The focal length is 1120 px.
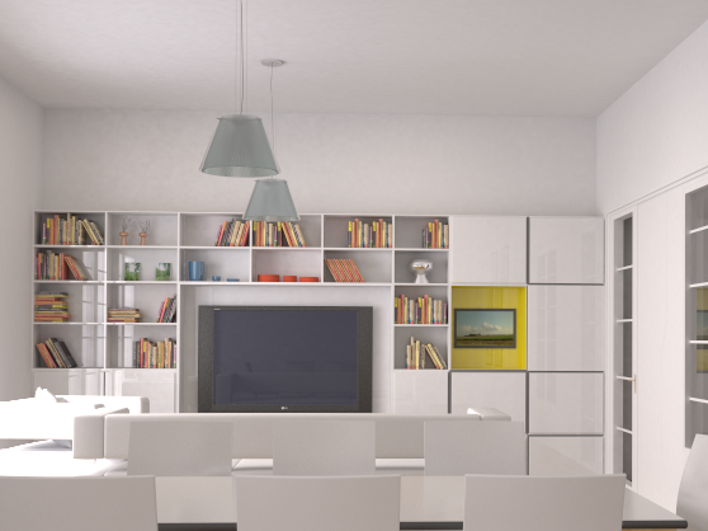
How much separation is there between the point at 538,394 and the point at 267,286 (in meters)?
2.80

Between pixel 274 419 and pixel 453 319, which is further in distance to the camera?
pixel 453 319

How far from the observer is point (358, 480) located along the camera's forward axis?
10.5 feet

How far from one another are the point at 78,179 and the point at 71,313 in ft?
4.22

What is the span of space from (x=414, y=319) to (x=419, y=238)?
832mm

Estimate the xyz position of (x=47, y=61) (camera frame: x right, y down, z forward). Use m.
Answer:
(-2.43, -1.61, 9.21)

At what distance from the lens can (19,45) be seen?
871 cm

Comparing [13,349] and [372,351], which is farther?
[372,351]

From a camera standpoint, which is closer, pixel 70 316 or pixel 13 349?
pixel 13 349

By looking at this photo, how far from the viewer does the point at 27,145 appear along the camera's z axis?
1049 centimetres

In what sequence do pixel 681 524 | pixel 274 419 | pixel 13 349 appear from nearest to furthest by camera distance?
pixel 681 524
pixel 274 419
pixel 13 349

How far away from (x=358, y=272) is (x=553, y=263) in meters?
1.86

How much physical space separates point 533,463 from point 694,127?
393 cm

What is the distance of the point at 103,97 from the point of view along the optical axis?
10.5m

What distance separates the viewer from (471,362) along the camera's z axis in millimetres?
10860

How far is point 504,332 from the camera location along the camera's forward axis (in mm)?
10875

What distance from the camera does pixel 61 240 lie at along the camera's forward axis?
10.7 metres

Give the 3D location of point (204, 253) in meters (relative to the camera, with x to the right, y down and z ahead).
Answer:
(-1.42, -0.11, 10.91)

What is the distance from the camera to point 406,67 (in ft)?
30.2

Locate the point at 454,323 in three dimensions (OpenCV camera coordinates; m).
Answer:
(0.98, 0.56, 10.88)

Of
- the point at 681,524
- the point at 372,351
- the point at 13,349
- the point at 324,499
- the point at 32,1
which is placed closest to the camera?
the point at 324,499

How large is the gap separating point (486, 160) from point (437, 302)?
5.04 feet

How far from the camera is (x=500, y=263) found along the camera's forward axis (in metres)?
10.6
